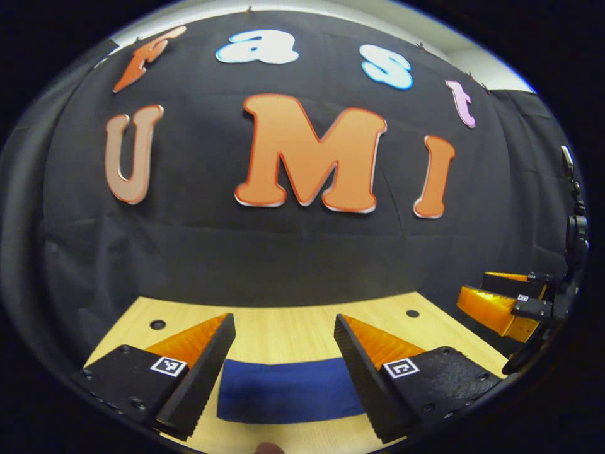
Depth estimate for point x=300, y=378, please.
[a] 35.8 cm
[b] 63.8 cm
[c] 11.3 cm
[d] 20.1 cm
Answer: [a] 35.8 cm
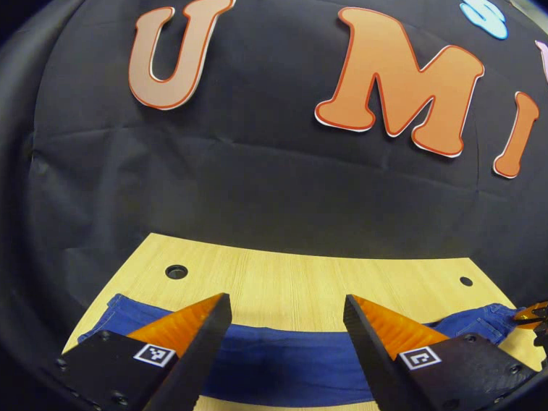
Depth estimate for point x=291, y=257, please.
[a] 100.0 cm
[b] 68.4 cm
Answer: [b] 68.4 cm
